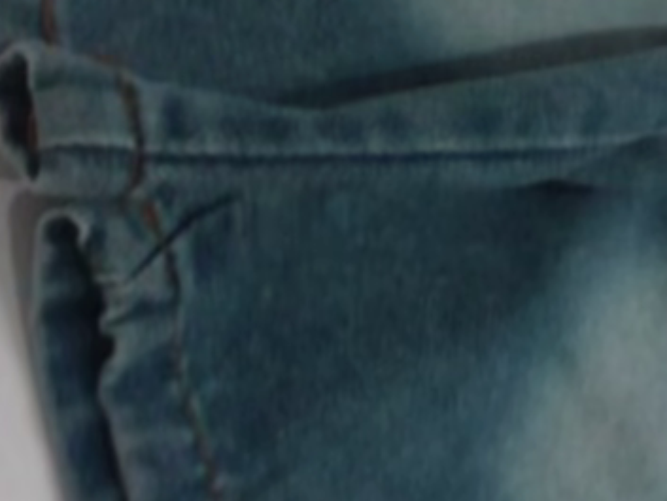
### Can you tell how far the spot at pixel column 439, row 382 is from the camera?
I'd say 241 millimeters.

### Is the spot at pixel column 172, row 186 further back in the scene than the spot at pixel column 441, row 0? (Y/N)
N

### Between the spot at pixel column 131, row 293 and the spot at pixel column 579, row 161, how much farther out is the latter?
My estimate is 55 millimeters.

